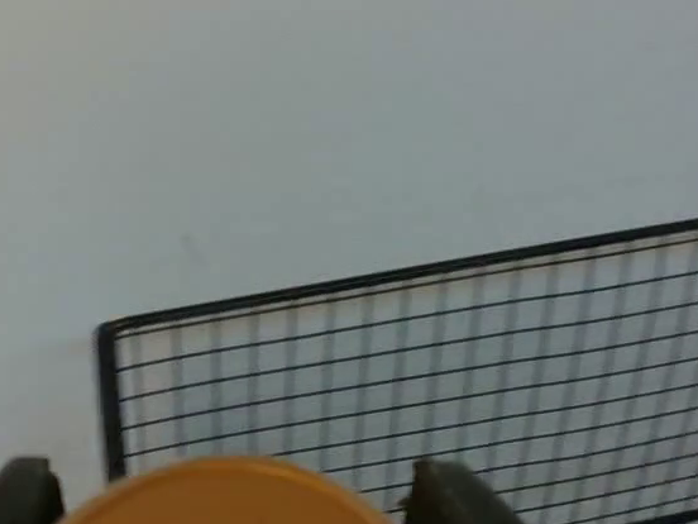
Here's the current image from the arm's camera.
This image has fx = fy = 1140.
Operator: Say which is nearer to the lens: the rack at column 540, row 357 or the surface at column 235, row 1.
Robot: The surface at column 235, row 1 is in front.
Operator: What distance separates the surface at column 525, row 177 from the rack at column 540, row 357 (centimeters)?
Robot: I get 9.1 centimeters.
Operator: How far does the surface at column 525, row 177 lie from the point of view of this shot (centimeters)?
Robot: Somewhere near 42.6 centimeters.
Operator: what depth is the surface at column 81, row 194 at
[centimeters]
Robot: 35.9 centimeters or so.
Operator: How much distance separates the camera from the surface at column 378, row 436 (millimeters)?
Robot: Around 474 millimeters.
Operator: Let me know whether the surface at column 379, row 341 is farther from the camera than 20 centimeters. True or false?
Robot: true
